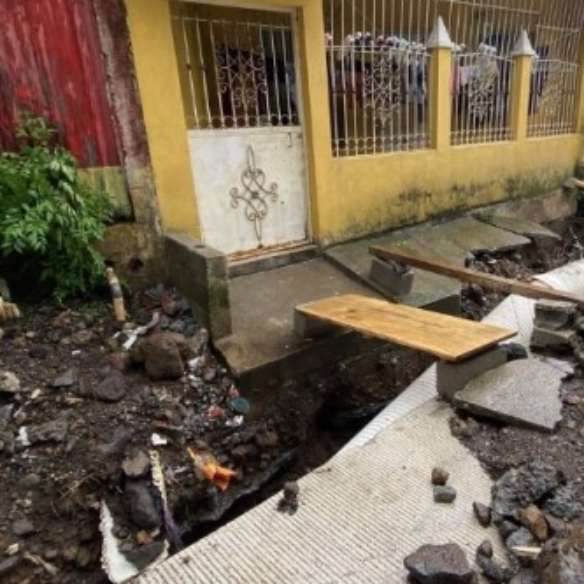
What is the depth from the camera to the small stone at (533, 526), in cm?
215.0
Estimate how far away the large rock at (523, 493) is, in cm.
231.2
